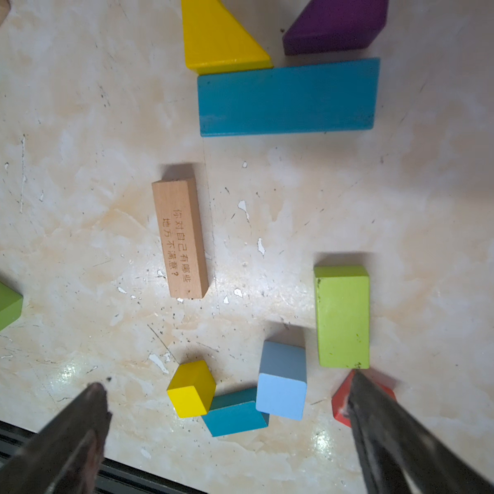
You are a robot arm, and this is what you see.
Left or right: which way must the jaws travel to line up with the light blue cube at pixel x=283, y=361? Right.
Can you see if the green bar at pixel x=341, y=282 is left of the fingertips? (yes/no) No.
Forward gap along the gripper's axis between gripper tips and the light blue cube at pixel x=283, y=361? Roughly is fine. Around 3 inches.
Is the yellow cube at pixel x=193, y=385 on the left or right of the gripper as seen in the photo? Left.
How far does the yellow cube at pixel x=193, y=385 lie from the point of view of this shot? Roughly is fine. Around 8 inches.
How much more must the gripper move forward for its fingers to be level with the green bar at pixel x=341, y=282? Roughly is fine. Around 3 inches.
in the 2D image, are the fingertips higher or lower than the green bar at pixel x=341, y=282 The fingertips are lower in the 2D image.
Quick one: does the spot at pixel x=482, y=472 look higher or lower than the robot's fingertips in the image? In the image, the spot at pixel x=482, y=472 appears lower than the robot's fingertips.
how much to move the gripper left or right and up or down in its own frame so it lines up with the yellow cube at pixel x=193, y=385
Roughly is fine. Left by 1 inch, down by 4 inches.
